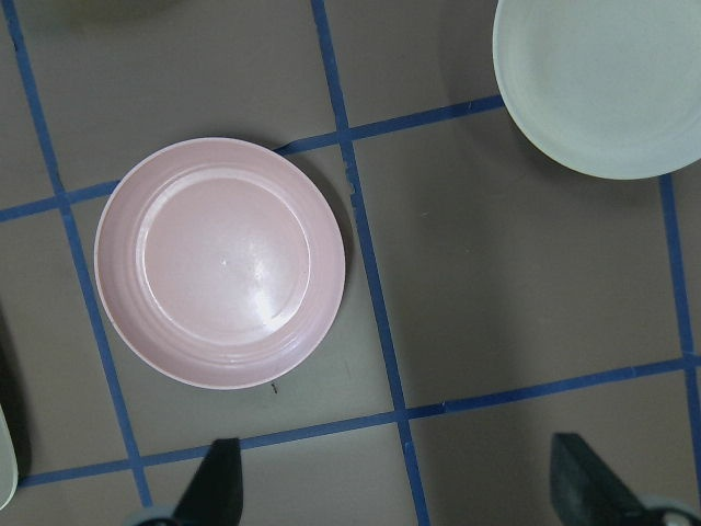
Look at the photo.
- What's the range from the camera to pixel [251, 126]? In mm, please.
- About 411 mm
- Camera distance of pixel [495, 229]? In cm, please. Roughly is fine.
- About 41 cm
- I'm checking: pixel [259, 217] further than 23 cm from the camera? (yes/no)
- Yes
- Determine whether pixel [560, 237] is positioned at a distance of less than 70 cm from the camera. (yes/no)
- Yes
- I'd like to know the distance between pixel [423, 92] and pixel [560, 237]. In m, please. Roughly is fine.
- About 0.16 m
